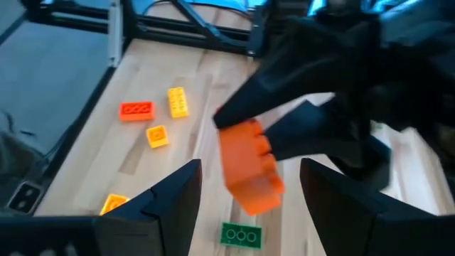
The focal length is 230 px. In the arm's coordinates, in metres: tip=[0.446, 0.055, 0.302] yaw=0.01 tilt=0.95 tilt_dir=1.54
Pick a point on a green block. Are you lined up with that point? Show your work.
Green block: at (242, 235)
Where the gripper would land if it went straight down: (253, 170)
Gap right in the picture ≈ 0.023 m, ignoring height (the point only appears left of the landing spot because of the viewpoint)
Gap up in the picture ≈ 0.014 m, ignoring height (the point only appears below the landing spot because of the viewpoint)
Picture right, in the arm's axes = (cos(yaw), sin(yaw)) = (cos(0.01), sin(0.01)) = (1.000, 0.010)
Picture up, in the arm's axes = (-sin(yaw), cos(yaw)) = (-0.010, 1.000)
Move = gap right × picture right + gap up × picture up = 0.023 × (1.000, 0.010) + 0.014 × (-0.010, 1.000) = (0.023, 0.014) m
Goal = tip + move = (0.446, 0.055) + (0.023, 0.014) = (0.469, 0.069) m
Distance to move = √(0.023² + 0.014²) = 0.027 m
Lined up (within 0.02 m)? 0.027 ≥ 0.02, so no
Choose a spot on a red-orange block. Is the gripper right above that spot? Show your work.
Red-orange block: at (136, 111)
Where the gripper would land if it went straight down: (253, 170)
Gap right in the picture ≈ -0.185 m
Gap up in the picture ≈ 0.233 m
Picture right, in the arm's axes = (cos(yaw), sin(yaw)) = (cos(0.01), sin(0.01)) = (1.000, 0.010)
Picture up, in the arm's axes = (-sin(yaw), cos(yaw)) = (-0.010, 1.000)
Move = gap right × picture right + gap up × picture up = -0.185 × (1.000, 0.010) + 0.233 × (-0.010, 1.000) = (-0.187, 0.231) m
Goal = tip + move = (0.446, 0.055) + (-0.187, 0.231) = (0.259, 0.286) m
Distance to move = √((-0.187)² + 0.231²) = 0.297 m
Lined up (within 0.02 m)? 0.297 ≥ 0.02, so no
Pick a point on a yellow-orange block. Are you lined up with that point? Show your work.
Yellow-orange block: at (157, 136)
Where the gripper would land if it went straight down: (253, 170)
Gap right in the picture ≈ -0.136 m
Gap up in the picture ≈ 0.182 m
Picture right, in the arm's axes = (cos(yaw), sin(yaw)) = (cos(0.01), sin(0.01)) = (1.000, 0.010)
Picture up, in the arm's axes = (-sin(yaw), cos(yaw)) = (-0.010, 1.000)
Move = gap right × picture right + gap up × picture up = -0.136 × (1.000, 0.010) + 0.182 × (-0.010, 1.000) = (-0.138, 0.181) m
Goal = tip + move = (0.446, 0.055) + (-0.138, 0.181) = (0.308, 0.236) m
Distance to move = √((-0.138)² + 0.181²) = 0.228 m
Lined up (within 0.02 m)? 0.228 ≥ 0.02, so no
